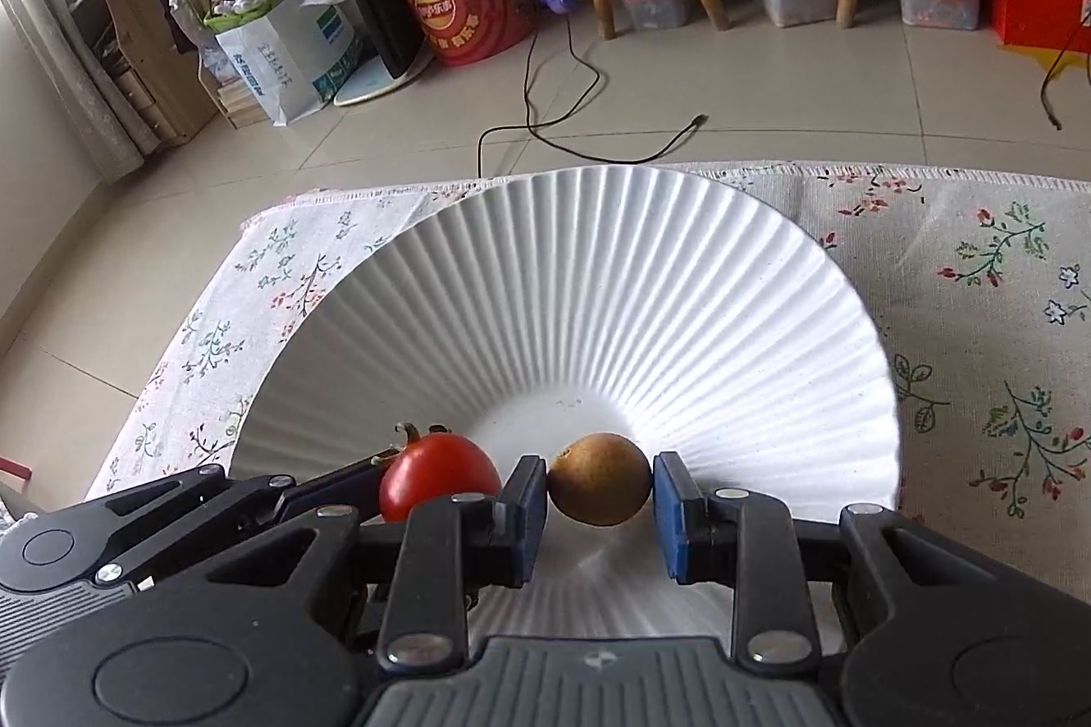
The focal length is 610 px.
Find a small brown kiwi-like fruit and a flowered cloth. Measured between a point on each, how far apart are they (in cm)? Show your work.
Small brown kiwi-like fruit: pixel (600, 477), depth ≈ 13.1 cm
Flowered cloth: pixel (1080, 363), depth ≈ 15.6 cm
Offset in the image plane ≈ 16.2 cm
Depth offset = 15.6 - 13.1 = 2.5 cm
Distance = √(offset in the image plane² + depth offset²) = √(16.2² + 2.5²) = 16.4 cm
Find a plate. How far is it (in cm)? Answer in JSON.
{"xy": [604, 279], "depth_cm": 20.6}
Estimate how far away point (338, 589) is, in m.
0.07
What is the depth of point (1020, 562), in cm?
13.1
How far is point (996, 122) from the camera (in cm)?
67.0
